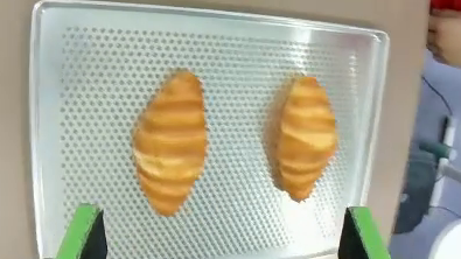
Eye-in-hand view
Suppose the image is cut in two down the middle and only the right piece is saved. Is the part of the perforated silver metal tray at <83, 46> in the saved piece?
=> no
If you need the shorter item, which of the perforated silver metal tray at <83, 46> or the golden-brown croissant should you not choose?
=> the perforated silver metal tray
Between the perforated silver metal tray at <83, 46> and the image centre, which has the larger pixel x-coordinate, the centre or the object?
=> the centre
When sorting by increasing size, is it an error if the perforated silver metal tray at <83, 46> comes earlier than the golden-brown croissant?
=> yes
